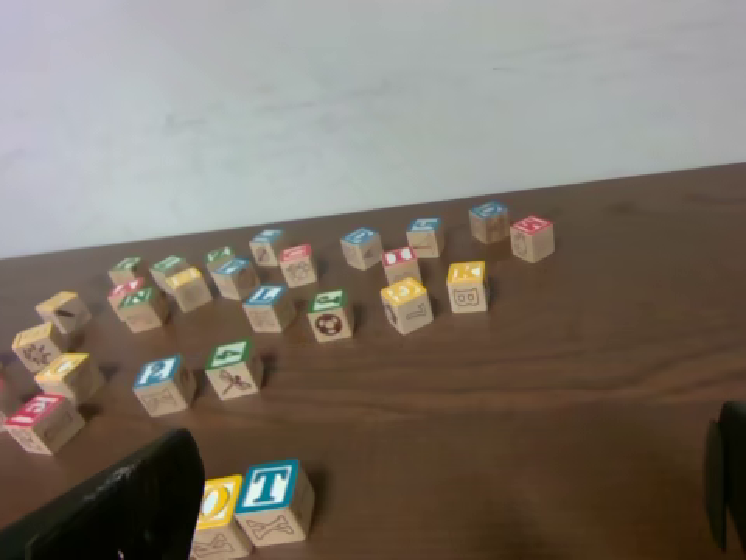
How far in the gripper's pointing direction does the yellow block @ [407, 288] lie beyond the fingertips? Give it in millimeters. Answer in a sentence.

The forward offset of the yellow block @ [407, 288] from the gripper's fingertips along the approach axis is 298 millimetres.

What is the forward (approach-axis) distance from the jaw tips to the yellow-faced cube @ [467, 273]? Give it in millimeters. Answer in a sentence.

The fingertips would draw level with the yellow-faced cube @ [467, 273] after a forward move of 307 millimetres.

The yellow-faced cube @ [467, 273] right of the gripper? Return a boolean.

true

how far sideways is the green-lettered cube @ [235, 367] from the tool tip
Give it in millimeters. Answer in a sentence.

The arm's lateral step to align the jaws with the green-lettered cube @ [235, 367] is 152 millimetres left.

